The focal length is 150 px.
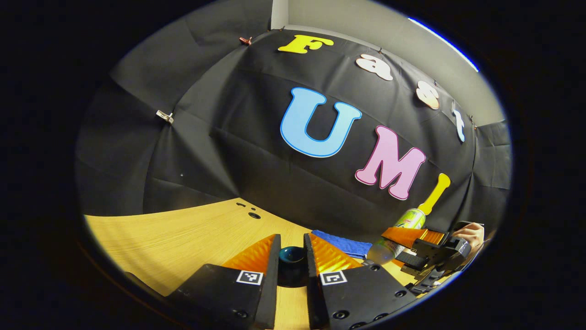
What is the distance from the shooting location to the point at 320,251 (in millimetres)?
100

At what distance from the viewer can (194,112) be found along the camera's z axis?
0.527 m

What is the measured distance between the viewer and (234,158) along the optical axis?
0.680m

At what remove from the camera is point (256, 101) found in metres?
0.649

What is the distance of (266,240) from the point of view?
0.123m

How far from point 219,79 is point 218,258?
0.829 meters

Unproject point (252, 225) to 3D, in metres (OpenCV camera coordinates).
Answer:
(-0.160, 0.234, 0.483)

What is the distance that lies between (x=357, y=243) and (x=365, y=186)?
13.28 inches

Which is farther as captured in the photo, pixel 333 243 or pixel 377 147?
pixel 377 147

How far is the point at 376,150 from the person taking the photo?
63.6 cm

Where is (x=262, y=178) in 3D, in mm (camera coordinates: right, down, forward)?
(-163, 54, 693)

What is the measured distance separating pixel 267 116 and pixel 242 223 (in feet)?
1.772

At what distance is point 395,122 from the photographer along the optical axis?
0.625m

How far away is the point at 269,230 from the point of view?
0.506 meters

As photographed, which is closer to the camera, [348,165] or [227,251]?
[227,251]

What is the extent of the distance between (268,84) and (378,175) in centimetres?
75.7
